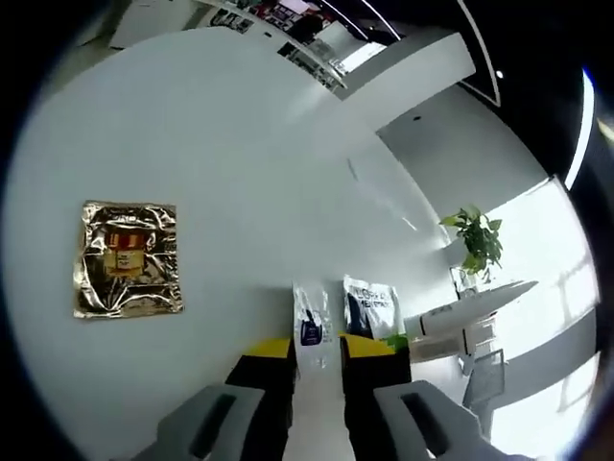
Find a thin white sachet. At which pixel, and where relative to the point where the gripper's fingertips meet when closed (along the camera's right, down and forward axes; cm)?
(313, 327), offset (0.0, 0.7, 0.6)

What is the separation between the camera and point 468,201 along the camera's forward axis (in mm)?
1943

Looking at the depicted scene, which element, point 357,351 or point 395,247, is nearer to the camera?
point 357,351

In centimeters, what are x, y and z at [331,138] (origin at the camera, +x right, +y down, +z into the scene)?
(2.8, -19.2, 34.3)

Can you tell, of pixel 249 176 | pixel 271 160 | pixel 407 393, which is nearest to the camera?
pixel 407 393

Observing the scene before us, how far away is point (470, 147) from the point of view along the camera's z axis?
6.305 ft

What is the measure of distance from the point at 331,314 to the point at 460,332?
14.9 cm

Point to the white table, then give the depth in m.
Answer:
(239, 125), 0.173 m

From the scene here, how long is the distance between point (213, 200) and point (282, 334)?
0.329 ft

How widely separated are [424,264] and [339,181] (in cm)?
33.2

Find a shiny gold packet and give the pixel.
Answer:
[128,258]

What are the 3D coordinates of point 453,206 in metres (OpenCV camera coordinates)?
(1.705, -0.438, 2.083)

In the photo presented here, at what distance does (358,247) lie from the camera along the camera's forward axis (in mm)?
239

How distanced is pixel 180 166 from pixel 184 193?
23mm

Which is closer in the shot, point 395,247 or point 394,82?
point 395,247

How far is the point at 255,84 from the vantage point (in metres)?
0.24

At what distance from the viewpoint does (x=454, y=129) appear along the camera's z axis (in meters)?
2.08

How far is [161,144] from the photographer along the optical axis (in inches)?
4.02

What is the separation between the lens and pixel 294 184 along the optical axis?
0.20 metres

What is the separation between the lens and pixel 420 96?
186.5 centimetres
